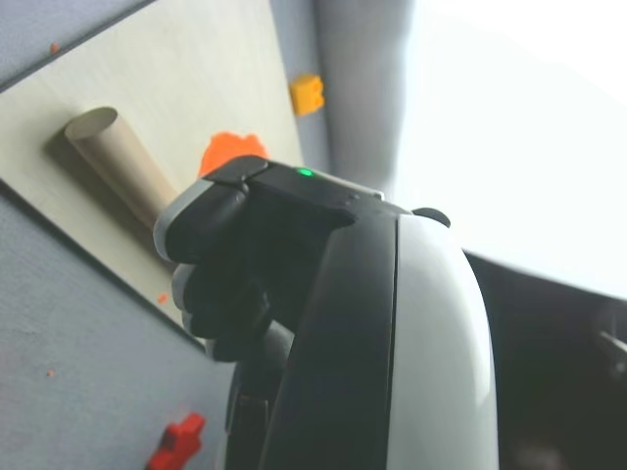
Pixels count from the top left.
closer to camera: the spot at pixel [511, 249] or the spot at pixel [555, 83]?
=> spot at pixel [555, 83]
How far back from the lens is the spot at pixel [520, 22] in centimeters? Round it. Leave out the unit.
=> 28
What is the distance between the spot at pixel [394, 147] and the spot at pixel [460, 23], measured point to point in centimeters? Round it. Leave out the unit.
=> 16
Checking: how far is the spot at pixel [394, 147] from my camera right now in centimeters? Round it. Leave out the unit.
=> 43
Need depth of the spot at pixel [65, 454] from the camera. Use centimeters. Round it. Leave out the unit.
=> 20
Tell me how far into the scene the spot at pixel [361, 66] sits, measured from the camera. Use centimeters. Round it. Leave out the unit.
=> 35
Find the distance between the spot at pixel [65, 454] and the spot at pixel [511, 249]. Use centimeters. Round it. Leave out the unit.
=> 57
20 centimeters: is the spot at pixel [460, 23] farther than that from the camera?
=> Yes
